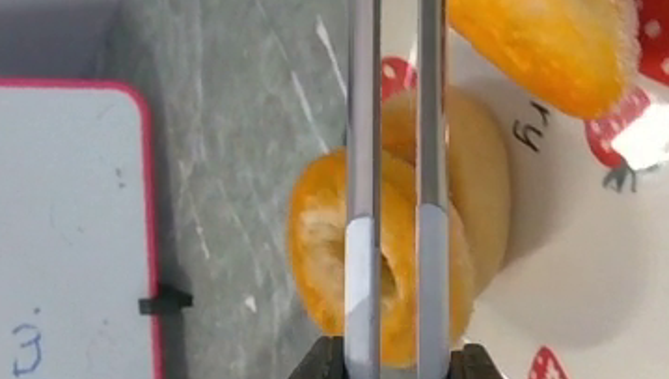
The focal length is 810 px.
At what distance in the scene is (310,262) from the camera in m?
0.338

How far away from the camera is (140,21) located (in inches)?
25.87

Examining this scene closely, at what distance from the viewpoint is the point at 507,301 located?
0.350 m

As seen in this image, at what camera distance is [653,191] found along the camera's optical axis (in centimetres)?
28.1

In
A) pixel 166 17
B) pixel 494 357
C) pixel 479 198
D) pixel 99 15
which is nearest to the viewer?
pixel 479 198

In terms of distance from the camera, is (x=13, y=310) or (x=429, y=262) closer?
(x=429, y=262)

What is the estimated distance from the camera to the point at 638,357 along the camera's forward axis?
294mm

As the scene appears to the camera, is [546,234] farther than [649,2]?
Yes

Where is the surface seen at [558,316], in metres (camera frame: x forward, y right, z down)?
(0.325, 0.093, 0.053)

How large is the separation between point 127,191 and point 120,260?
0.055m

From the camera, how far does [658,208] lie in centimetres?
28.0

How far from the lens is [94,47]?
75.4 centimetres

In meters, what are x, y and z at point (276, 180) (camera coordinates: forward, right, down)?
(0.515, -0.034, -0.005)

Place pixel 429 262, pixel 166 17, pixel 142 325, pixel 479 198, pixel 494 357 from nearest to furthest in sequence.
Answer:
pixel 429 262, pixel 479 198, pixel 494 357, pixel 166 17, pixel 142 325

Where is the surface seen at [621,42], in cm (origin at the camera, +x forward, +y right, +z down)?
(24.4, 8.8, -4.5)

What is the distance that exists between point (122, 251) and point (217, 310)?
93 mm

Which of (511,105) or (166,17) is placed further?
(166,17)

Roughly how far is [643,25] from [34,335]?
1.765ft

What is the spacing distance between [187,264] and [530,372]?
1.200ft

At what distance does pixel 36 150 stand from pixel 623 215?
0.476 metres

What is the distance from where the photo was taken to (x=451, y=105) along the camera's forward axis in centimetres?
33.1

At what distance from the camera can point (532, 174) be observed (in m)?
0.329

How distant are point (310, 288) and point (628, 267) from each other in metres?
0.130
